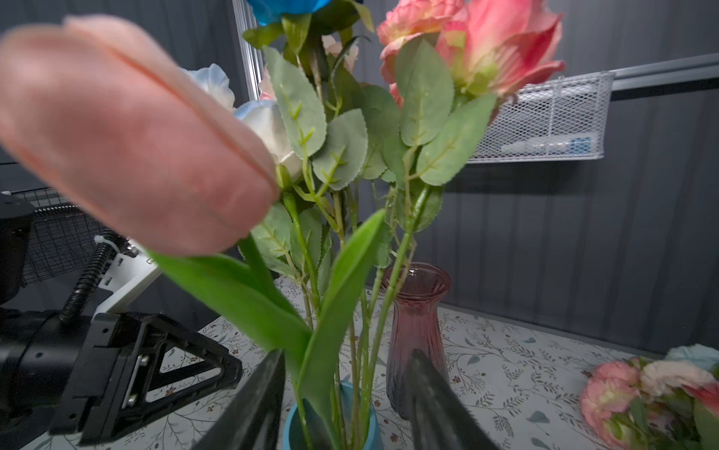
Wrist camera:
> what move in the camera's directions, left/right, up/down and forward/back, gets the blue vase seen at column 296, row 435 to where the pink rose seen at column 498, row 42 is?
12.4cm right / 25.2cm up / 6.1cm back
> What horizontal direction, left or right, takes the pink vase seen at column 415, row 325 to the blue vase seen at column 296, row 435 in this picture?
left
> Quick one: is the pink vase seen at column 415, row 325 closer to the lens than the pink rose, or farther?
farther
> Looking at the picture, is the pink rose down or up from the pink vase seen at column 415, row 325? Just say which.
up
